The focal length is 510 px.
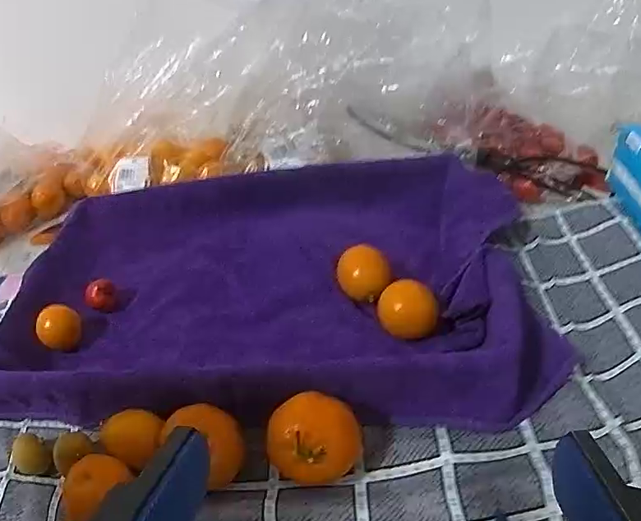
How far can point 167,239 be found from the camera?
40.3cm

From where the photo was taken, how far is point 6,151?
1.411ft

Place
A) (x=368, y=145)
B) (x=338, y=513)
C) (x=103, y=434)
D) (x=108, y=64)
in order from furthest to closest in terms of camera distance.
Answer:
(x=108, y=64)
(x=368, y=145)
(x=103, y=434)
(x=338, y=513)

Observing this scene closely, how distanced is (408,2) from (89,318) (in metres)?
0.309

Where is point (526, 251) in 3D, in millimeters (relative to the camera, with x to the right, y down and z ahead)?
(141, -8, 328)

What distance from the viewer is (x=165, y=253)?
1.283 feet

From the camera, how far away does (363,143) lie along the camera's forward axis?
1.323 feet

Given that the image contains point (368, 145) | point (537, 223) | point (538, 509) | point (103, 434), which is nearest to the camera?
point (538, 509)

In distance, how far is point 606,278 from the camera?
291mm

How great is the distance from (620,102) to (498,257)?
27.3 centimetres

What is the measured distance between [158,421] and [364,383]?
0.352 ft

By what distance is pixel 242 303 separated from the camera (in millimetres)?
328

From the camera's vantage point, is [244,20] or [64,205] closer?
[244,20]

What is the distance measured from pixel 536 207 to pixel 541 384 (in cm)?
17.1

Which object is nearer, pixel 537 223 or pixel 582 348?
pixel 582 348

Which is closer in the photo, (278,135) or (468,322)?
(468,322)

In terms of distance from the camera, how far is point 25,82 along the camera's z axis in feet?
1.672

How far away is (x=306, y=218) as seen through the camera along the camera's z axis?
0.395m

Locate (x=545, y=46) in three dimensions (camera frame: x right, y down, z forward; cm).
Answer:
(21.2, -21.5, 43.0)

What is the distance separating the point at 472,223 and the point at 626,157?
0.139 meters

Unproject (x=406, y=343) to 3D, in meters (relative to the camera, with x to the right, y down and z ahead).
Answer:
(0.047, 0.045, 0.274)

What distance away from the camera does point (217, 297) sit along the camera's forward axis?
33.7 cm
